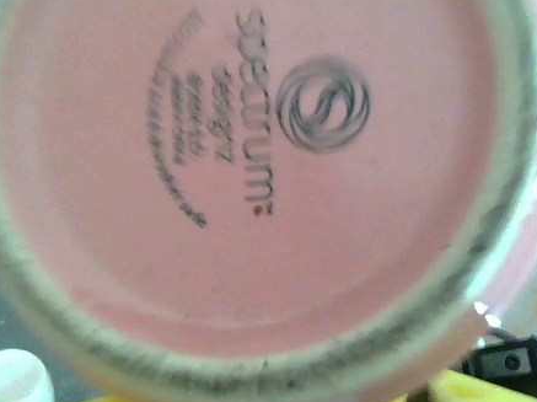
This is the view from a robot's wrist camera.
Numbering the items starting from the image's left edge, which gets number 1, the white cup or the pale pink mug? The white cup
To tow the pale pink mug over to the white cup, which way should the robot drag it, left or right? Left
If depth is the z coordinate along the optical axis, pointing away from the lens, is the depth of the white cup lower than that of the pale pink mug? No
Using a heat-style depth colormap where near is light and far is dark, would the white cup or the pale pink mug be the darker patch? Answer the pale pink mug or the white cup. The white cup
